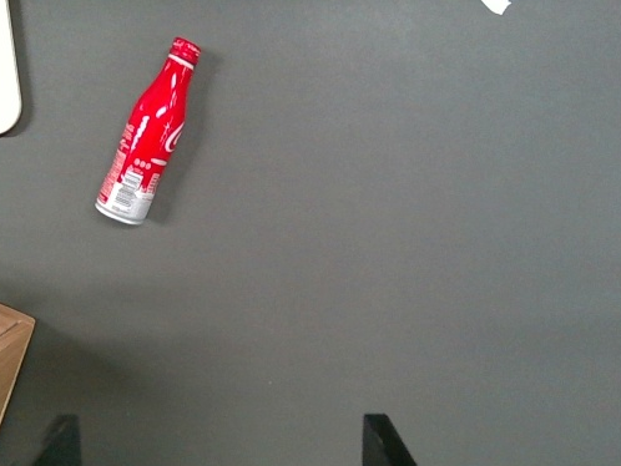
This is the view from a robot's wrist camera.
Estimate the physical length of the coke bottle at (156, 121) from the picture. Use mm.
185mm
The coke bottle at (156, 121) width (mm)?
49mm
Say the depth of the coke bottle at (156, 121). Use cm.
46.4cm
